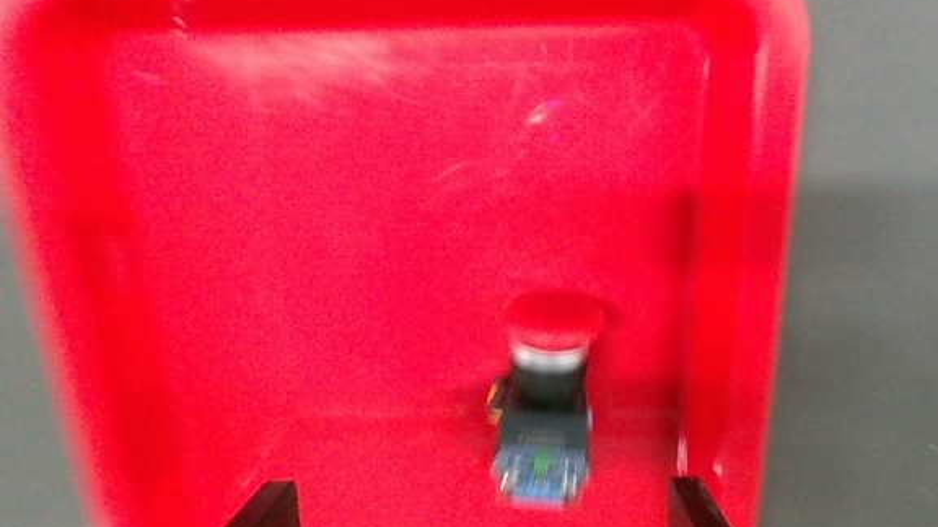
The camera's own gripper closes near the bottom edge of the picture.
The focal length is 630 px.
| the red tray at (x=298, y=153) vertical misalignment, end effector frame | up: 10.4 cm |
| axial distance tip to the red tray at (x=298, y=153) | 8.1 cm |
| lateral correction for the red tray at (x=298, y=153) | left: 7.5 cm |
